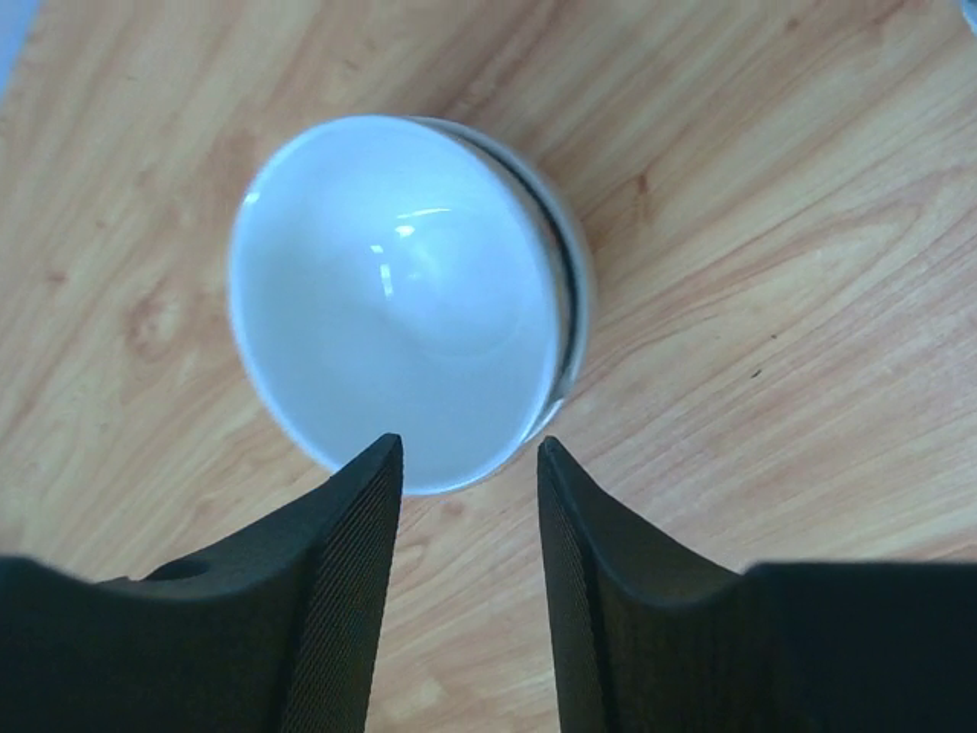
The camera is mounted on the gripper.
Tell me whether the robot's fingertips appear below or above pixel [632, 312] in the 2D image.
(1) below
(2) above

(1) below

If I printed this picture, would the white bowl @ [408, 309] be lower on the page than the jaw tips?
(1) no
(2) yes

(1) no

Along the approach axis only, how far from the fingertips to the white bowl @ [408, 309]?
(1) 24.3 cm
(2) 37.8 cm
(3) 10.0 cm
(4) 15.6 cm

(3) 10.0 cm

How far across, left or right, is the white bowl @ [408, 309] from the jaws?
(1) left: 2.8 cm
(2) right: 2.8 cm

(1) left: 2.8 cm

